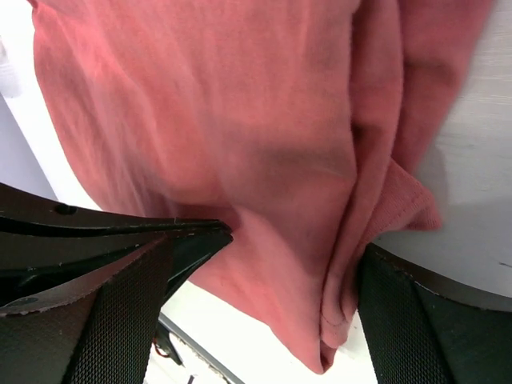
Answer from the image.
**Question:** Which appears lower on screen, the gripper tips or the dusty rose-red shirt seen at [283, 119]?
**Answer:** The gripper tips.

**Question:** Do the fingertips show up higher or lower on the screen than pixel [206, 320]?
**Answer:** Higher.

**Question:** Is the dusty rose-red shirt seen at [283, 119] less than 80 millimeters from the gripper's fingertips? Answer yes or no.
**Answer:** Yes.

